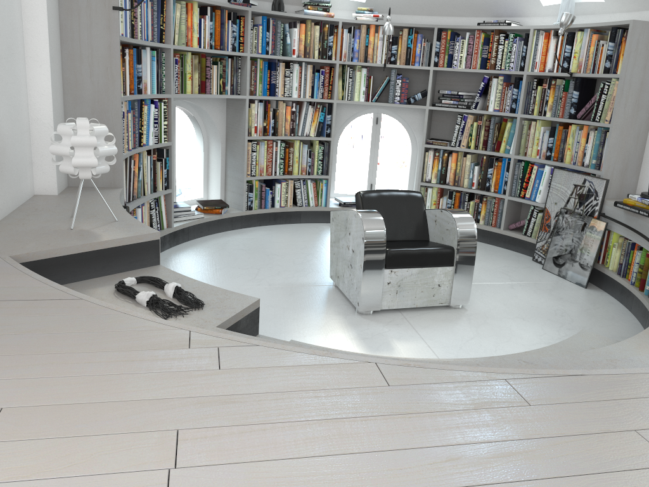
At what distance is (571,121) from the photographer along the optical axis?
4771 millimetres

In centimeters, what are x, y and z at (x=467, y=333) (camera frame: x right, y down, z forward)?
(89, 67, 351)

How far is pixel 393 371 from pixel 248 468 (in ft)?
1.84

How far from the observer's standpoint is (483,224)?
563 cm

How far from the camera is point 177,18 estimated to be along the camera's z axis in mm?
4482

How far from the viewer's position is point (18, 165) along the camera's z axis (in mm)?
3074

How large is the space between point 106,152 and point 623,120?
3813 mm

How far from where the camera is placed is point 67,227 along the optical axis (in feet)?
9.04

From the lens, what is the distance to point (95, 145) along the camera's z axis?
8.76 feet

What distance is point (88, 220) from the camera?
291 cm

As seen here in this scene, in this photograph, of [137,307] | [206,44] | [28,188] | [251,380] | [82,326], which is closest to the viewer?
[251,380]

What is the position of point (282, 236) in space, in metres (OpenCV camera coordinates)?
(-0.40, 0.09, 5.38)

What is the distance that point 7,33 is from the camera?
2.89m

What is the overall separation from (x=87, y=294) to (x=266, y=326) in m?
1.25

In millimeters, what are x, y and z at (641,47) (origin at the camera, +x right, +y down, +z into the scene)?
(2408, -1356, 4265)

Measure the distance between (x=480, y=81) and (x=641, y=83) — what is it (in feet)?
5.32

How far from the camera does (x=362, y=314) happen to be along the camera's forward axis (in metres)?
3.69

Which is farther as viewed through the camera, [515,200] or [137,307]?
[515,200]

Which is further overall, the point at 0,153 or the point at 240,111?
the point at 240,111

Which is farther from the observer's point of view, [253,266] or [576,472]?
[253,266]

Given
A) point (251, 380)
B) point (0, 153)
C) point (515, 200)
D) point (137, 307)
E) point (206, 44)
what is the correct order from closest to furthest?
point (251, 380), point (137, 307), point (0, 153), point (206, 44), point (515, 200)

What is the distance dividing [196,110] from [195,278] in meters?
1.99

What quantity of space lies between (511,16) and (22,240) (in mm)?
4766
